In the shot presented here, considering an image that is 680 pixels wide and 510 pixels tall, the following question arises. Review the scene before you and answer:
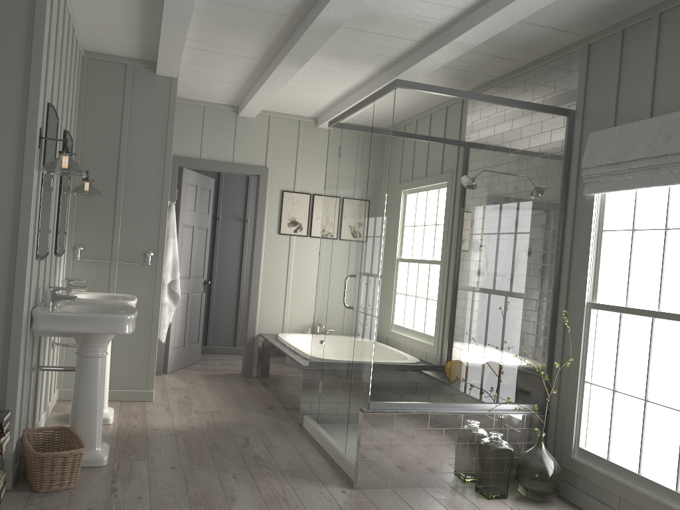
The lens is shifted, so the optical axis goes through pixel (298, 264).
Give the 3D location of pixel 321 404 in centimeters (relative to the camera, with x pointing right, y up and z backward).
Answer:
(16, -101, -422)

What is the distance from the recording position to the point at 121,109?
15.5 ft

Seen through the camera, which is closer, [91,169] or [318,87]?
[91,169]

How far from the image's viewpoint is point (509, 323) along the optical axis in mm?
3625

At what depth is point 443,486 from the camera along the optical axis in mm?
3494

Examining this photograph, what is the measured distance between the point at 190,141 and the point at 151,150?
3.71ft

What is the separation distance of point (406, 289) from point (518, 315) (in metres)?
0.78

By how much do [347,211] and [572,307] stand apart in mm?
1523

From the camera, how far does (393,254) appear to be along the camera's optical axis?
3.40 metres

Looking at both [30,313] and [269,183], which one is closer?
[30,313]

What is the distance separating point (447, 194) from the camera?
3480 millimetres

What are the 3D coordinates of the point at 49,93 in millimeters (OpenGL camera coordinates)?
(-1391, 950, -3276)

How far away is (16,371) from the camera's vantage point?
2.96 m

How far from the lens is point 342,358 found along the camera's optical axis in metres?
3.86

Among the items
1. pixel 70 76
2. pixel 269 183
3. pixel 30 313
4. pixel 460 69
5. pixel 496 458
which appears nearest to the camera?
pixel 30 313

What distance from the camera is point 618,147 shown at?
3.23 m

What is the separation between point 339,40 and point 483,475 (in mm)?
2908

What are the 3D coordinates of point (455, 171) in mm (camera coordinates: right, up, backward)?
(930, 550, -3489)

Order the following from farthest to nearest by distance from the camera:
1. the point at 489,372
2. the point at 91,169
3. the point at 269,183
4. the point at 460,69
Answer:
1. the point at 269,183
2. the point at 91,169
3. the point at 460,69
4. the point at 489,372

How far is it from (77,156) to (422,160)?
9.09 feet

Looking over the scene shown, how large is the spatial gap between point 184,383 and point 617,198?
13.1ft

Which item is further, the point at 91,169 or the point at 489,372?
the point at 91,169

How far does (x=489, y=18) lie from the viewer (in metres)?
3.21
